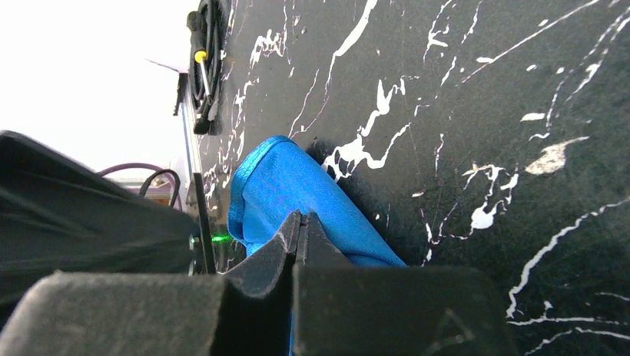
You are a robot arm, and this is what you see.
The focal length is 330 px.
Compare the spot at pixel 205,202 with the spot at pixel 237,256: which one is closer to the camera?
The spot at pixel 237,256
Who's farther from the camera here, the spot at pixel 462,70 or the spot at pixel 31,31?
The spot at pixel 31,31
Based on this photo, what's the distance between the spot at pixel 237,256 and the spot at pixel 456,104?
23.8cm
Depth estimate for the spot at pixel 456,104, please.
9.7cm
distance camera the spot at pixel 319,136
16.6cm
